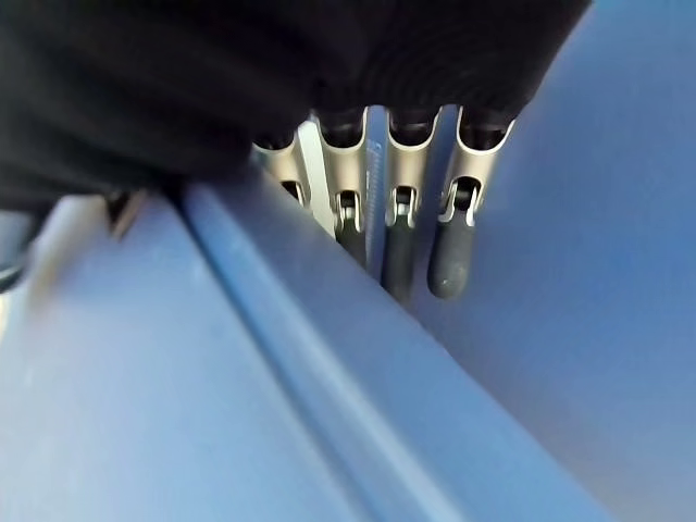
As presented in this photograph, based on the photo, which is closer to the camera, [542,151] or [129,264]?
[129,264]

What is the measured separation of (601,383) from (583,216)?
6.4 centimetres

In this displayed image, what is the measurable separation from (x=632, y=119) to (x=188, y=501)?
165 millimetres

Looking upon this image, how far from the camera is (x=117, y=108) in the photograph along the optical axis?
0.05 m

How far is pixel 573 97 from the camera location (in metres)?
0.12

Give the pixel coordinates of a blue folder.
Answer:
(216, 413)

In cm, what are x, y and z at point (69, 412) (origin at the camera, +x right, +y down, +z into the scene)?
(-5.6, 2.8, 7.1)

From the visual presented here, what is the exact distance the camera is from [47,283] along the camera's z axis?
10.3 centimetres

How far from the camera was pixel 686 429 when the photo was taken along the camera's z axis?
0.380 feet

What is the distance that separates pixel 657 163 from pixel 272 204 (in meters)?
0.13

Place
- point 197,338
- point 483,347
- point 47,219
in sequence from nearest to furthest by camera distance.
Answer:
point 197,338
point 47,219
point 483,347

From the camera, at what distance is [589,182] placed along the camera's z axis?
0.12m

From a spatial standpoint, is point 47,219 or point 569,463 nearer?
point 47,219

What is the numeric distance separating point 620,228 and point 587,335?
42 mm

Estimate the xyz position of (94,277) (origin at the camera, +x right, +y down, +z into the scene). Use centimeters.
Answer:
(-7.2, 0.0, 10.1)

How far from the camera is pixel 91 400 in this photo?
0.07 metres

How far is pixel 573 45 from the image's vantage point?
115 millimetres

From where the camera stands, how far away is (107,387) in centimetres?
6.8
